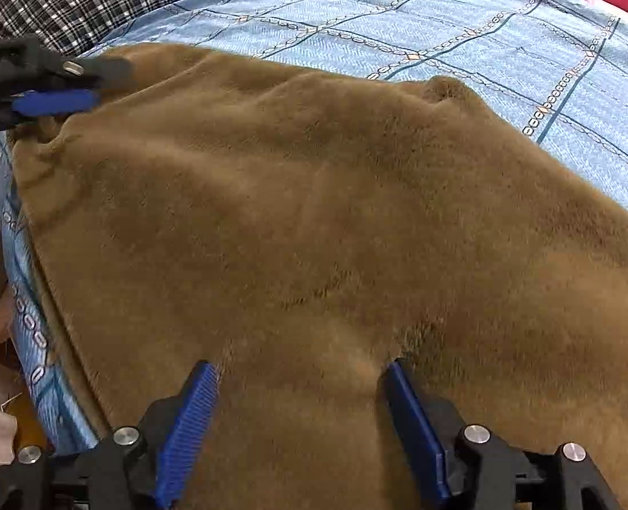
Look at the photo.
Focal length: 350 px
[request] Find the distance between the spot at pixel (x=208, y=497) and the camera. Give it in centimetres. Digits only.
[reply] 9.6
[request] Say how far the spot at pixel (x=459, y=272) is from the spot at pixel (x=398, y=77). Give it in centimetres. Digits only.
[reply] 21.4
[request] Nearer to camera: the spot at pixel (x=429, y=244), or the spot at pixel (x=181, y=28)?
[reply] spot at pixel (x=429, y=244)
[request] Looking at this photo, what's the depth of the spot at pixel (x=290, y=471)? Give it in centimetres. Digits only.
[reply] 10.1
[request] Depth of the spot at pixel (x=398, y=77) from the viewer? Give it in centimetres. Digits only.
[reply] 27.1
